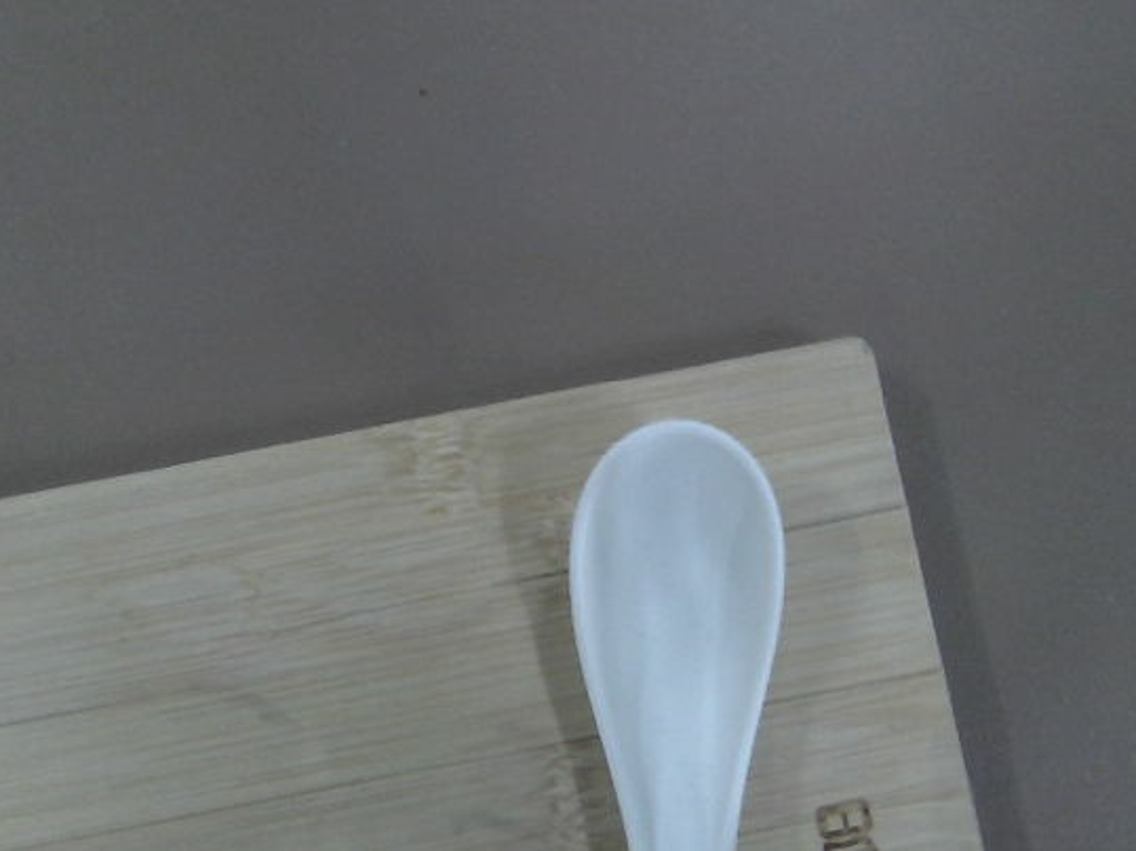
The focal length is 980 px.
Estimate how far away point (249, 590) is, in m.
0.180
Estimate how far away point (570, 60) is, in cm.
20.5
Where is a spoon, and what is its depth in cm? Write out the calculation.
Location: (677, 533)
Endpoints: (591, 699), (761, 699)
Apparent size = 761 − 591 = 170 px
True size ≈ 3.0 cm
Distance = focal length × true size / apparent size = 980 × 3.0 / 170 = 17.3 cm
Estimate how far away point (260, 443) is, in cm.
19.9
